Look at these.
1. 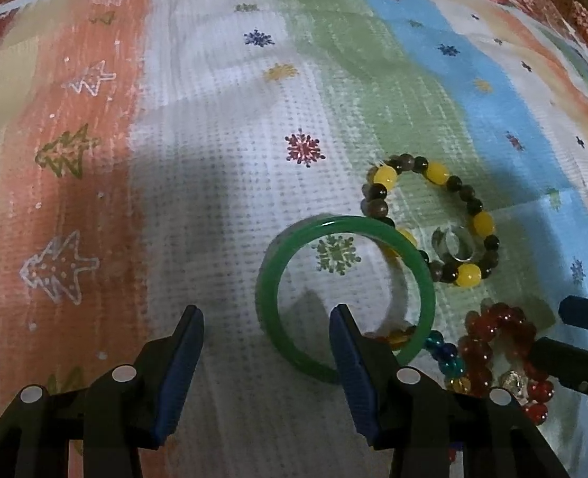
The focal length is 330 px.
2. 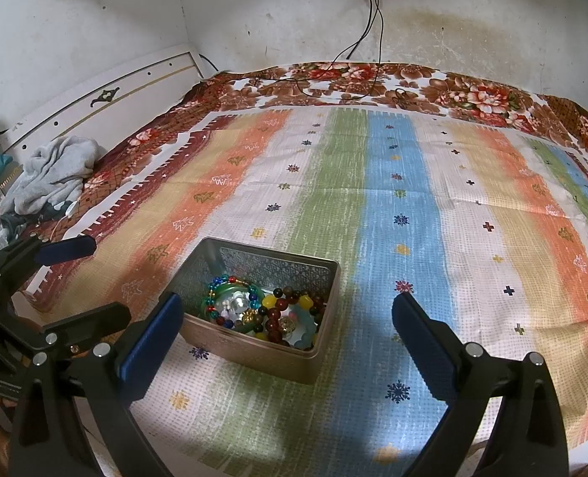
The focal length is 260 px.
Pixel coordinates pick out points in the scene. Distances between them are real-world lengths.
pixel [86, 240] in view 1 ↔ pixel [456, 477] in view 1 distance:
20.9cm.
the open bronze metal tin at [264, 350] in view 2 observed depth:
17.4cm.
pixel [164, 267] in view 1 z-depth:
13.1cm.
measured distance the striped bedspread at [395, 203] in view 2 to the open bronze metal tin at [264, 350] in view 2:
29.5cm.
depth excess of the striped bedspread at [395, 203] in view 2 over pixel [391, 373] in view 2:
17.3cm.
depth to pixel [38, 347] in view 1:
10.3cm.
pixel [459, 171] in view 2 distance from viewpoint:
41.0cm.
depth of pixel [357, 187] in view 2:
41.0cm.
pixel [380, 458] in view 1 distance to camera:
11.1cm.
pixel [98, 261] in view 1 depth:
12.6cm.
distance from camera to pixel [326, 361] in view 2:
22.0cm.
